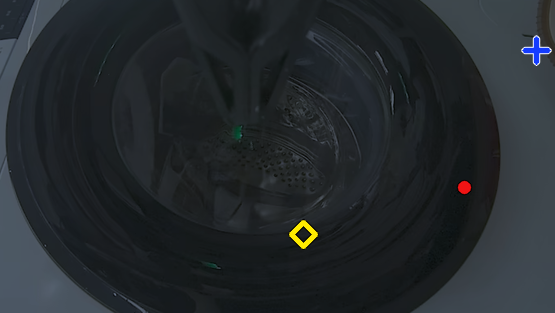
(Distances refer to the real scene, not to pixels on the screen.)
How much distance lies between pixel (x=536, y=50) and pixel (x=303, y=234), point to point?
0.454 metres.
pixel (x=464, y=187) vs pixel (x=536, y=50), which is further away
Pixel (x=536, y=50).
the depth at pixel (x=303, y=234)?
0.372 metres.
